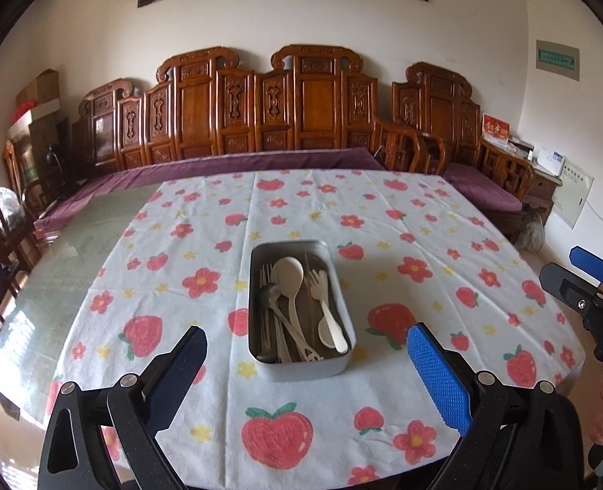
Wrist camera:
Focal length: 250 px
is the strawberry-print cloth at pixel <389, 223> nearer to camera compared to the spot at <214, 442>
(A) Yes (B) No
B
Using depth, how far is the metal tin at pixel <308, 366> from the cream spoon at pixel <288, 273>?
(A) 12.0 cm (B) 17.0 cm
B
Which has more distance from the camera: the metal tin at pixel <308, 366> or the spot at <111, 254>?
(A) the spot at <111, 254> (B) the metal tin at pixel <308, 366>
A
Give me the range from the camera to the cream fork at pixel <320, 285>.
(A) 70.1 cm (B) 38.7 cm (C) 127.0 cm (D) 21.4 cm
B
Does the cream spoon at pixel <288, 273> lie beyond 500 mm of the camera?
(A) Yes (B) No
B
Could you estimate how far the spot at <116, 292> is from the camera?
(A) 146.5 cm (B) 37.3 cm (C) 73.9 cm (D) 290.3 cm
B
